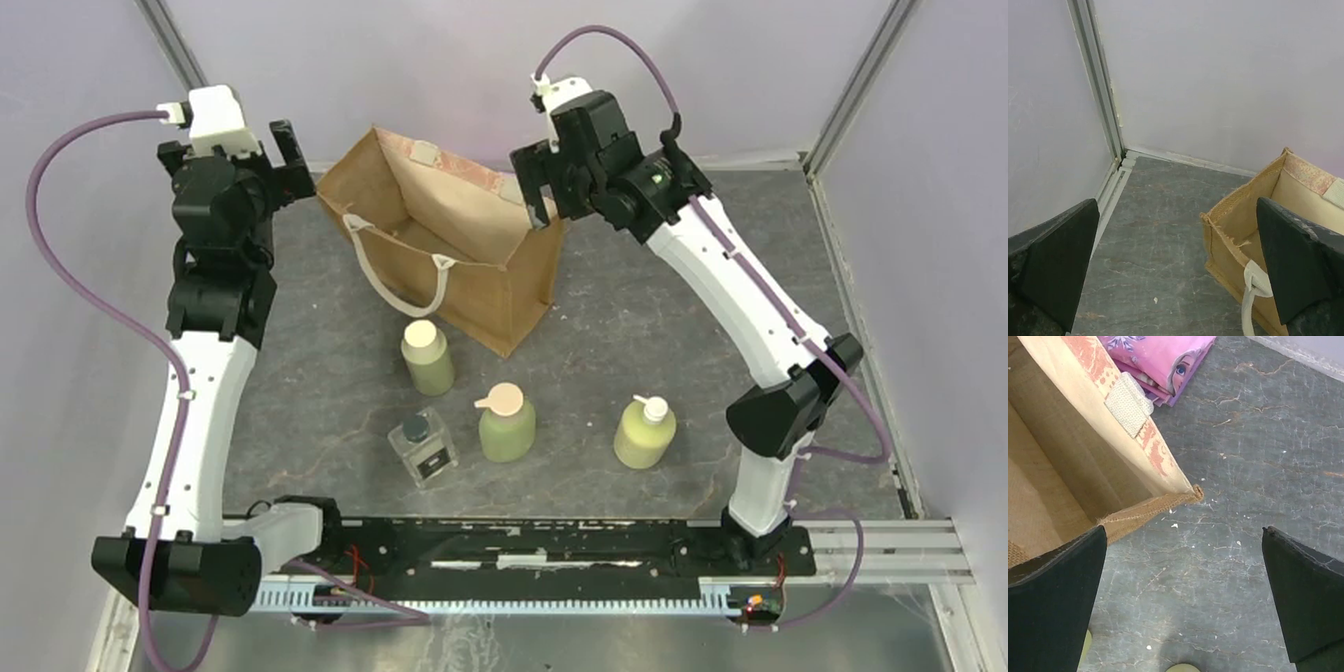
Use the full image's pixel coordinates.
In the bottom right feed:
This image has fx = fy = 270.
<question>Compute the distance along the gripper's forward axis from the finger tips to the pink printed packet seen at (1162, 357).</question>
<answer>I'd say 35.9 cm.</answer>
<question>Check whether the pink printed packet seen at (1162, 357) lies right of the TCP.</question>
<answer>no</answer>
